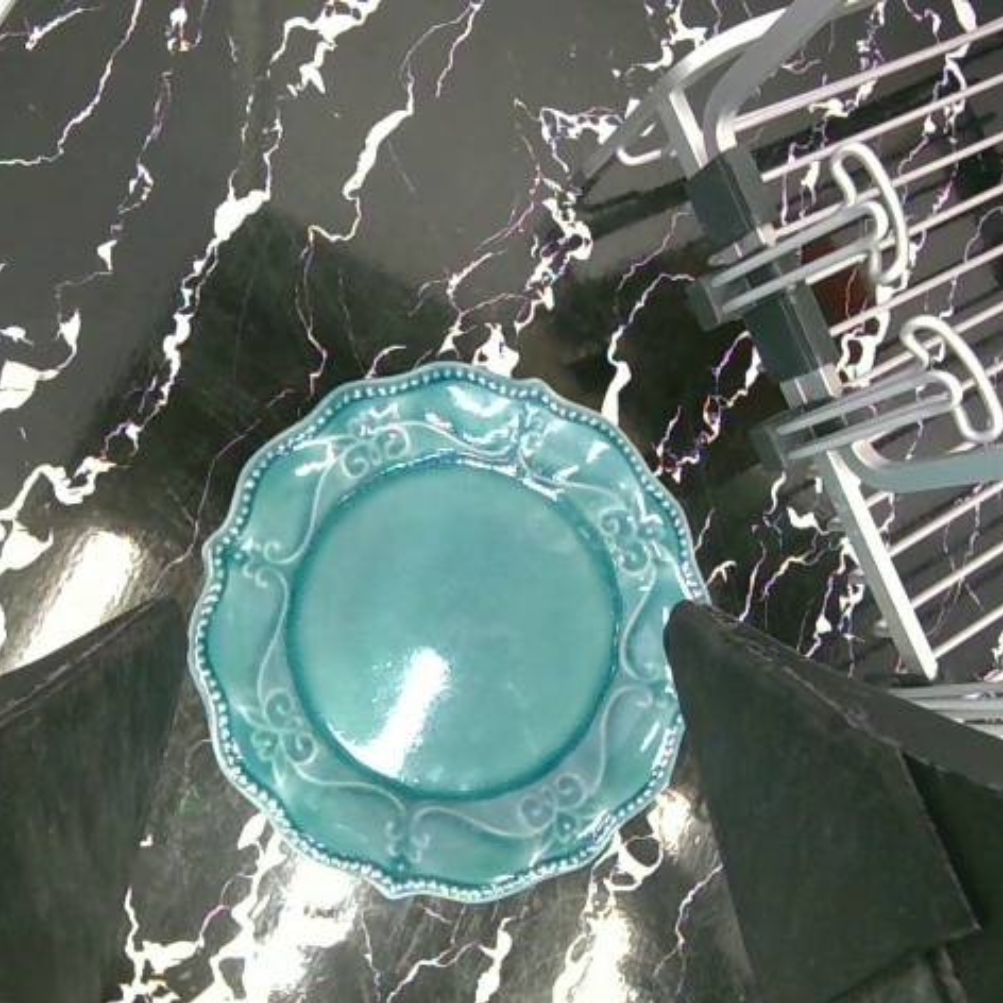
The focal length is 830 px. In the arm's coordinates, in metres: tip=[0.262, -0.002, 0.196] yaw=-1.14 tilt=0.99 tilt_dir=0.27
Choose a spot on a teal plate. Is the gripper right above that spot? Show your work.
Teal plate: pixel (451, 564)
Where the gripper would land: (326, 614)
Error right in the image: about 0.050 m
Error up in the image: about 0.021 m
Image right, in the arm's axes = (cos(yaw), sin(yaw)) = (cos(-1.14), sin(-1.14)) = (0.418, -0.909)
Image up, in the arm's axes = (-sin(yaw), cos(yaw)) = (0.909, 0.418)
Move = error right * image right + error up * image up = 0.050 * (0.418, -0.909) + 0.021 * (0.909, 0.418) = (0.040, -0.037) m
New position = tip + move = (0.262, -0.002) + (0.040, -0.037) = (0.302, -0.039) m
Length of the move = sqrt(0.040^2 + (-0.037)^2) = 0.054 m
Lined up (within 0.02 m)? 0.054 >= 0.02, so no
